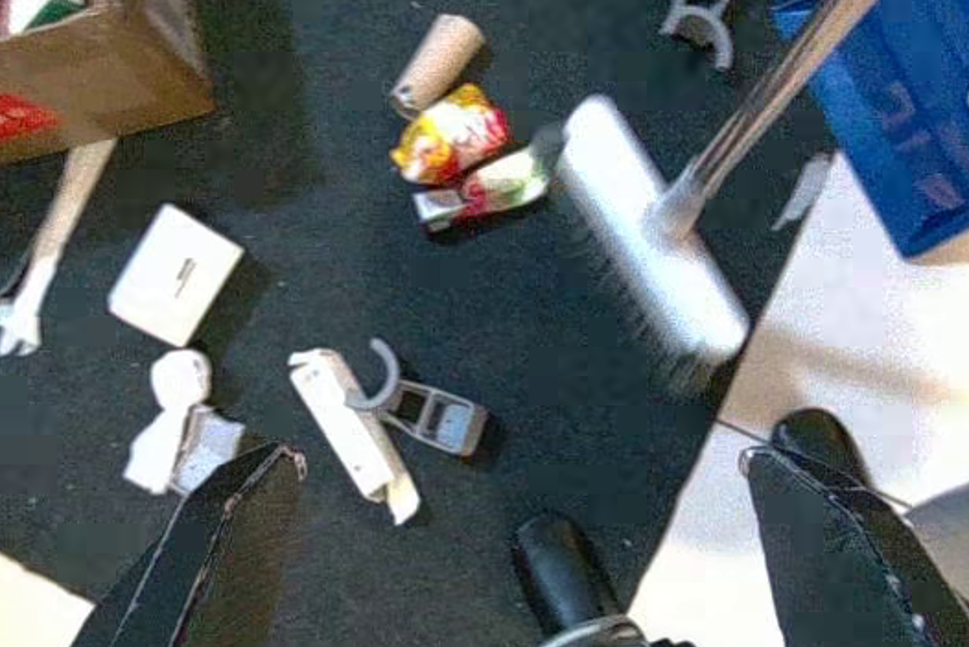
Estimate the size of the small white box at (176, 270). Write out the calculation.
Real size ≈ 10.1 cm
Endpoints: (142, 328), (203, 227)
Size in the image = sqrt((203 - 142)^2 + (328 - 227)^2) = 118 px
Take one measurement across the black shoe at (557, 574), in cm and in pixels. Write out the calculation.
Real size ≈ 6.6 cm
Endpoints: (526, 590), (594, 557)
Size in the image = sqrt((594 - 526)^2 + (590 - 557)^2) = 76 px
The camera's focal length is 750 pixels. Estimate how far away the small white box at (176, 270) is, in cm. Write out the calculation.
Depth = focal length * real size / size in the image = 750 * 10.1 / 118 = 64.2 cm
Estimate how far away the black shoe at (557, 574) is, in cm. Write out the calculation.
Depth = focal length * real size / size in the image = 750 * 6.6 / 76 = 65.1 cm
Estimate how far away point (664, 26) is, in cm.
65.9
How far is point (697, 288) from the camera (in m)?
0.569
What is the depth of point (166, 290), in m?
0.637
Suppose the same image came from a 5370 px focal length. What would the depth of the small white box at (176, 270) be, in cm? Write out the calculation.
Depth = focal length * real size / size in the image = 5370 * 10.1 / 118 = 459.6 cm
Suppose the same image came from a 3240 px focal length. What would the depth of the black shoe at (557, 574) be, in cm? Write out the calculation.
Depth = focal length * real size / size in the image = 3240 * 6.6 / 76 = 281.4 cm
